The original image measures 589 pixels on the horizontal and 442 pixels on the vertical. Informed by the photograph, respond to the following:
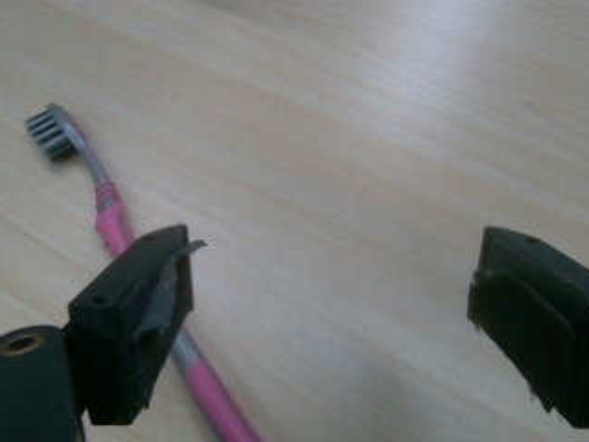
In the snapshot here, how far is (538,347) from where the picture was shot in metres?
0.075

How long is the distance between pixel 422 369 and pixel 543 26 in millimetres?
235

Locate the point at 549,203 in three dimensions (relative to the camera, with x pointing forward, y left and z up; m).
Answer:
(0.176, -0.113, 0.008)

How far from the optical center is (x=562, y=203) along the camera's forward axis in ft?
0.579

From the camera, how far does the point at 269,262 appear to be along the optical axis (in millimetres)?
155

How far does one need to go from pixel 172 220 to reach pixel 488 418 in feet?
0.440

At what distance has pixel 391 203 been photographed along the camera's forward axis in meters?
0.172

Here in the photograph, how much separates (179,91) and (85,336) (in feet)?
0.537

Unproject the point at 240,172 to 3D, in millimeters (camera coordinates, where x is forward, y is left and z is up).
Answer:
(177, 24, 22)

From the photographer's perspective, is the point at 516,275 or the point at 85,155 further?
the point at 85,155

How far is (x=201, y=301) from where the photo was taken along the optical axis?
5.72 inches

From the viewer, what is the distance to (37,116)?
0.177 meters

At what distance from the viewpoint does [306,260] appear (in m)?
0.156

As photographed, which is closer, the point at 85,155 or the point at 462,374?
the point at 462,374

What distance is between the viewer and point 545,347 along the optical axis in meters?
0.073

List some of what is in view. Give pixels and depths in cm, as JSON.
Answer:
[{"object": "toothbrush", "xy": [103, 197], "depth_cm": 15.7}]

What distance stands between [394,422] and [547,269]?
79mm

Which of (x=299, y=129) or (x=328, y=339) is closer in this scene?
(x=328, y=339)
